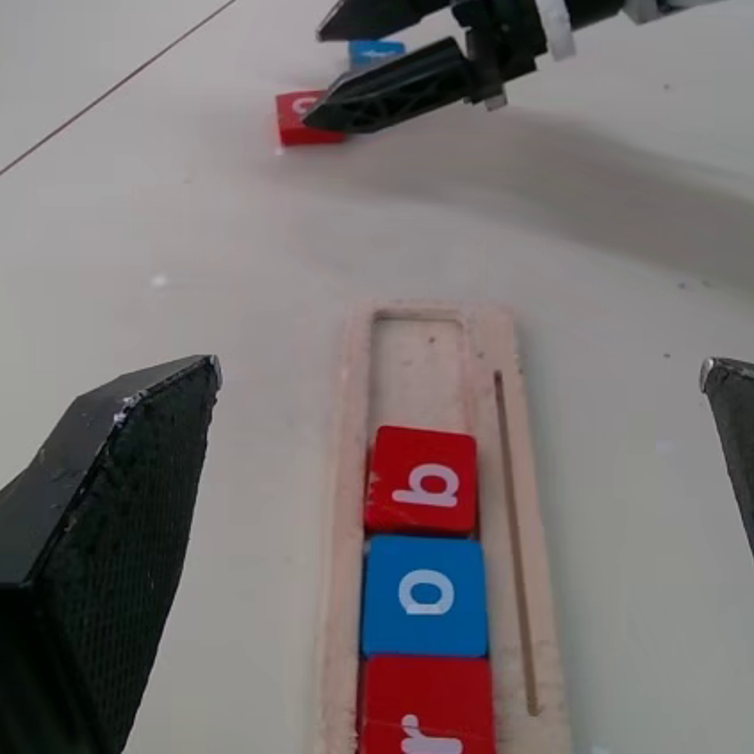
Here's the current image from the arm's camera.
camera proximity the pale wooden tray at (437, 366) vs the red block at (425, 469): The red block.
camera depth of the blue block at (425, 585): 18.7 centimeters.
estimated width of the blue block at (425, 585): 3.2 centimeters.
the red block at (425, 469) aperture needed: 3.2 centimeters.
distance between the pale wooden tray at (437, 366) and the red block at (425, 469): 4.7 centimeters.
